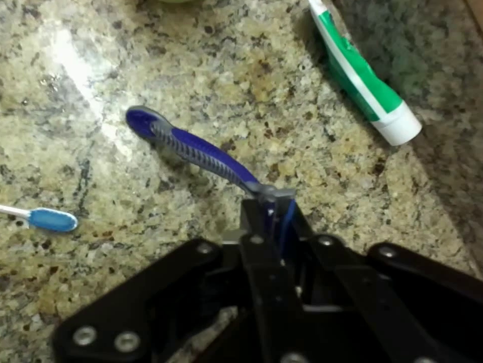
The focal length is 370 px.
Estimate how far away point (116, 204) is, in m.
0.232
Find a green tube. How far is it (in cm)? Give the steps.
Pixel: (360, 71)
Opposite edges: (315, 24), (410, 140)
Size in the image = sqrt((410 - 315)^2 + (140 - 24)^2) = 150 px
Actual size ≈ 11.0 cm
Depth = focal length * actual size / size in the image = 370 * 11.0 / 150 = 27.1 cm
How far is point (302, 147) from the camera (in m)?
0.273
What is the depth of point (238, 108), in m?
0.259
